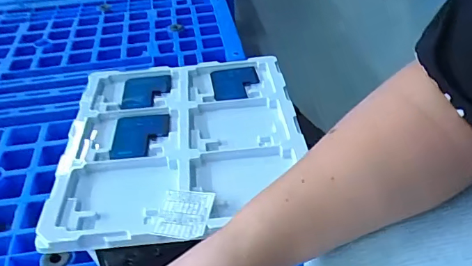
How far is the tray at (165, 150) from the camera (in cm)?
53.5
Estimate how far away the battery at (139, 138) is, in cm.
53.9
